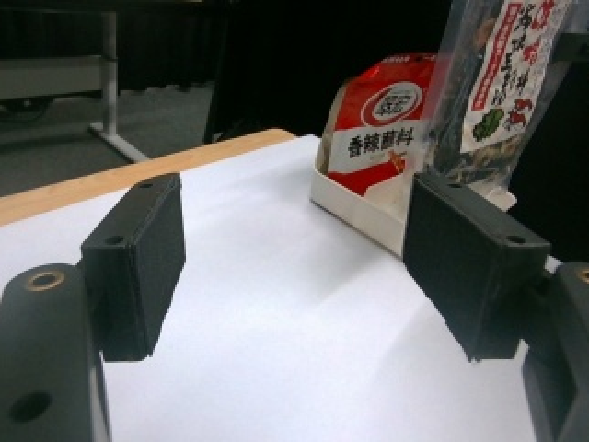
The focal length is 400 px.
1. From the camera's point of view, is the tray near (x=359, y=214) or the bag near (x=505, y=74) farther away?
Of the bag near (x=505, y=74) and the tray near (x=359, y=214), the more distant from the viewpoint is the tray.
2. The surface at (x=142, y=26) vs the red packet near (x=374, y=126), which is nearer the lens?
Of the surface at (x=142, y=26) and the red packet near (x=374, y=126), the shallower in depth is the red packet near (x=374, y=126).
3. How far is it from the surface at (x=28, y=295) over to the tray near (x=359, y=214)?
The distance separating the surface at (x=28, y=295) and the tray near (x=359, y=214) is roughly 46.9 cm.
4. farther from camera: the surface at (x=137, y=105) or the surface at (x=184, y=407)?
Between the surface at (x=137, y=105) and the surface at (x=184, y=407), the object deeper in the scene is the surface at (x=137, y=105).
